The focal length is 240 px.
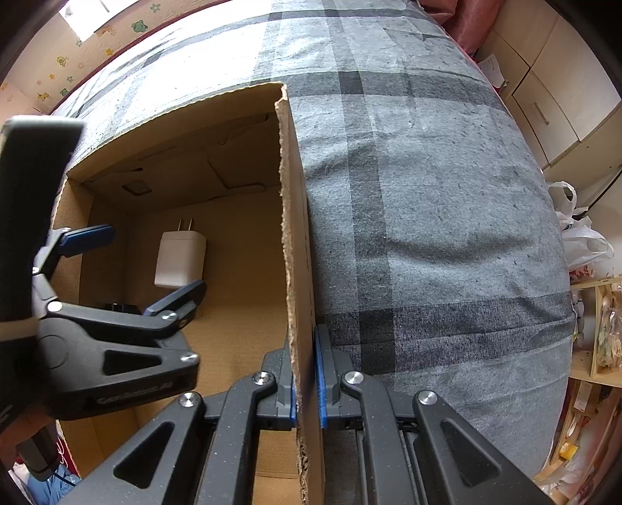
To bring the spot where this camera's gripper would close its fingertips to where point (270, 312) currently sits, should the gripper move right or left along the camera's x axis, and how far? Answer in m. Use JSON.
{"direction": "left", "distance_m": 0.031}

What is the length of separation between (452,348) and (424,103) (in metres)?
0.269

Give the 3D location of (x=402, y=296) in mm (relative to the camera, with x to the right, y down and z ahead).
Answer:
(77, 22, 181)

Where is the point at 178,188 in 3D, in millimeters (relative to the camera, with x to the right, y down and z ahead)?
(-119, -75, 191)

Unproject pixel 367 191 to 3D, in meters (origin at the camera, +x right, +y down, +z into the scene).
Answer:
(0.054, -0.069, 0.199)

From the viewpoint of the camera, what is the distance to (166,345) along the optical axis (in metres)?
0.097

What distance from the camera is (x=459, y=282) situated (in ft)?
0.575

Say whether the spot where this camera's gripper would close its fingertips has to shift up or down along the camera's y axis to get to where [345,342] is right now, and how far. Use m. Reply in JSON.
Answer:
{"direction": "down", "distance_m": 0.021}

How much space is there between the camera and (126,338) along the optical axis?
8.7 cm

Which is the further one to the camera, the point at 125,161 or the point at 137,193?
the point at 137,193

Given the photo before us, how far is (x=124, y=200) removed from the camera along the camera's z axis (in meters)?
0.189

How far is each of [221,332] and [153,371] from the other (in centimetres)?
11.3

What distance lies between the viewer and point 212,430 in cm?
6.1

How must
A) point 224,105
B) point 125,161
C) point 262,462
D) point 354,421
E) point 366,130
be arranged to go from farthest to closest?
point 366,130
point 262,462
point 125,161
point 224,105
point 354,421

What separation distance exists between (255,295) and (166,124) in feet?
0.492

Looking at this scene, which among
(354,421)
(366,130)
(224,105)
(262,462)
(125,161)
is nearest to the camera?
(354,421)

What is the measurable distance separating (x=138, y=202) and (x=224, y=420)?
0.785 feet

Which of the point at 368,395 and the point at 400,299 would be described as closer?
the point at 368,395

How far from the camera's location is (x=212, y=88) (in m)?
0.251

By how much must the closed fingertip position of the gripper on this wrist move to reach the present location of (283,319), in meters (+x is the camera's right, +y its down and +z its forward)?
(-0.020, 0.004, 0.061)

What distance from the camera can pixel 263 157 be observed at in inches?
6.59

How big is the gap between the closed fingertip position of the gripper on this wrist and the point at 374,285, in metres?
0.081

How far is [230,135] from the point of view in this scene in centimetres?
13.8

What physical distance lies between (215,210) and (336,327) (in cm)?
15.3

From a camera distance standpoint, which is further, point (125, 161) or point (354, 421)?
point (125, 161)

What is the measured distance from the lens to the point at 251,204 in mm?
209

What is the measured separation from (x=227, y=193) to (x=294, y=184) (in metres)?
0.136
